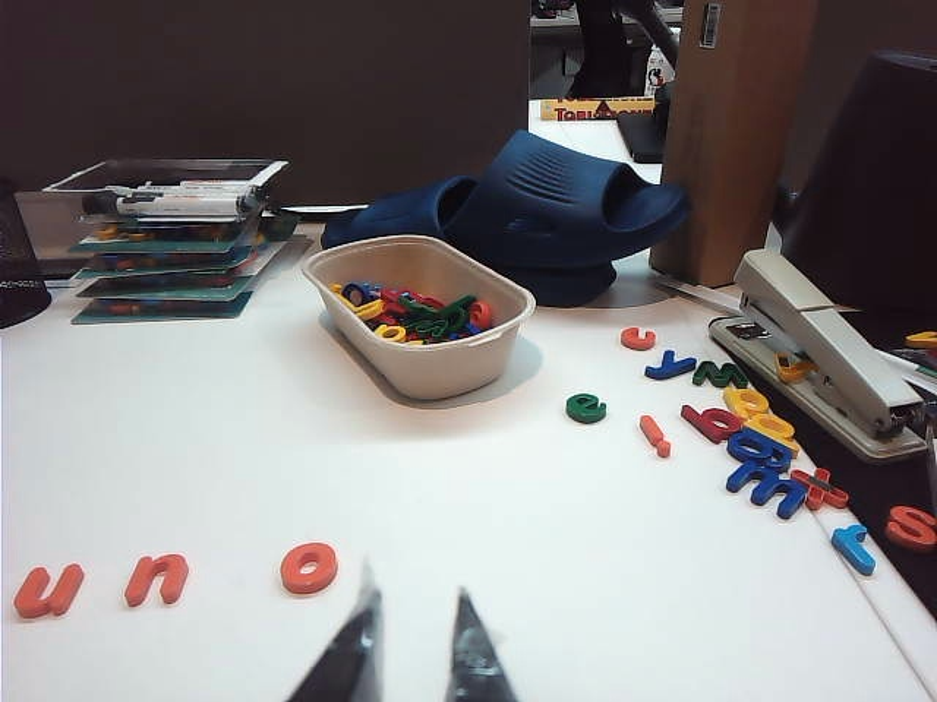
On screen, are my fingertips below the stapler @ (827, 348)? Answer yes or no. Yes.
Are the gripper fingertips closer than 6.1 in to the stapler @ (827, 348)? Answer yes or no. No.
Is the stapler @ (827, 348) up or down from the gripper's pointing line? Down.
